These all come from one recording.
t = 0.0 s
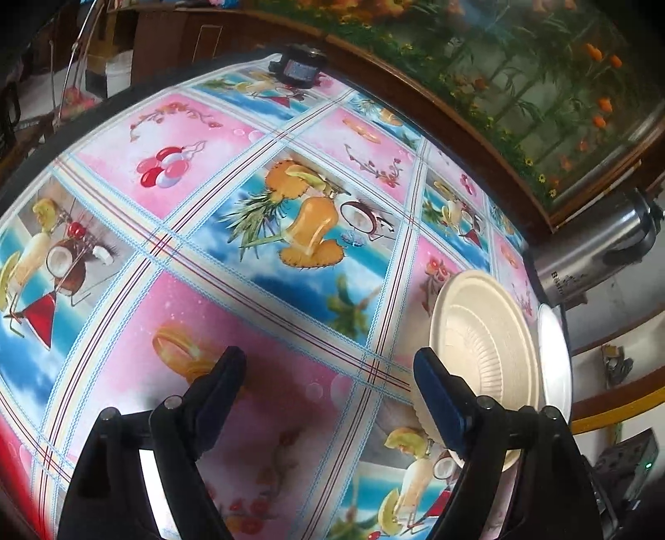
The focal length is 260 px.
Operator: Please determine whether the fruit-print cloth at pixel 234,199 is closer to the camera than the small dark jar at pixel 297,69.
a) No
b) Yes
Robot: b)
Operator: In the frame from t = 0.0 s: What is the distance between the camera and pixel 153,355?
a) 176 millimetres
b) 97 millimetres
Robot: b)
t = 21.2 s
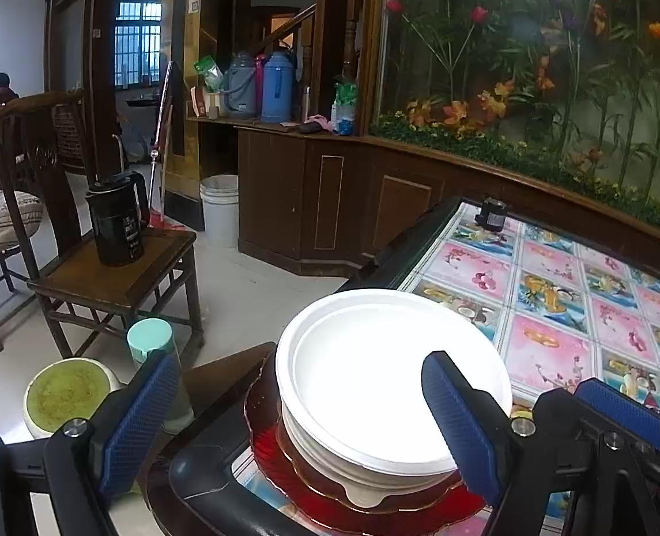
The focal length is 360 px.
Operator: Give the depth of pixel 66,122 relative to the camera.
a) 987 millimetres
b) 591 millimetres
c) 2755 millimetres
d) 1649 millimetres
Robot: c)
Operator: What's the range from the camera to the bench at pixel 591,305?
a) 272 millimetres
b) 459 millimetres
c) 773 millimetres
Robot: b)
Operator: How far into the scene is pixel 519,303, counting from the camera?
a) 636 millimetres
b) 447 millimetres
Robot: b)
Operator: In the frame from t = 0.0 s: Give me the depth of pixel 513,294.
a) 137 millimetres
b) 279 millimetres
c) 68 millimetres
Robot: b)
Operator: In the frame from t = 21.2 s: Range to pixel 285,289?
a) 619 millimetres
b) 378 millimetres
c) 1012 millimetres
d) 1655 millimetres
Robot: d)
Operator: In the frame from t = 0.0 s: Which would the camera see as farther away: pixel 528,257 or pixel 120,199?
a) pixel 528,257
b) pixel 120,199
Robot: a)
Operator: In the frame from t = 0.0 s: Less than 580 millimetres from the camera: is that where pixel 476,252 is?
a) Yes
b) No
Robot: a)
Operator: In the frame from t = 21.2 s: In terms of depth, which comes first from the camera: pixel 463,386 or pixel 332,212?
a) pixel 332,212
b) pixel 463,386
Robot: b)
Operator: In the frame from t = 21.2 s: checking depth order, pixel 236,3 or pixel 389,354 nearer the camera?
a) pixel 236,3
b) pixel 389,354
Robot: b)
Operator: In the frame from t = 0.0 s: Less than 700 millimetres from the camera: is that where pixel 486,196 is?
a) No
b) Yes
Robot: b)
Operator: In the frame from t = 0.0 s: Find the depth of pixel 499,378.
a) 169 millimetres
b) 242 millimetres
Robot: a)
